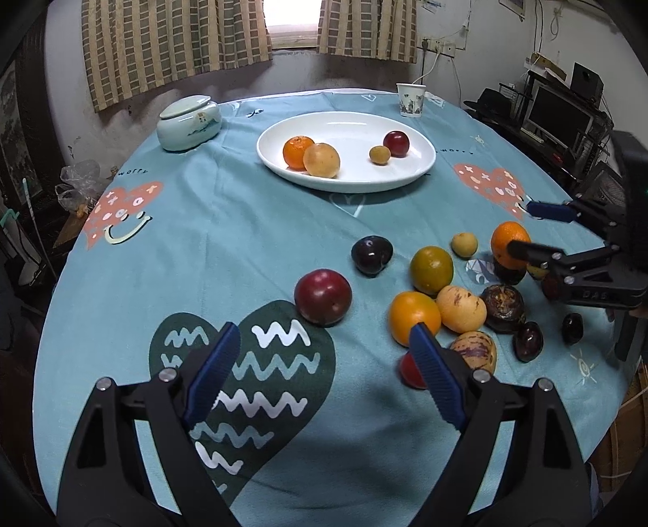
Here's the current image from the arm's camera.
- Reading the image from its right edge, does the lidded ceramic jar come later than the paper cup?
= yes
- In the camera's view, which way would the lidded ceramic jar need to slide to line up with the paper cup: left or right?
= right
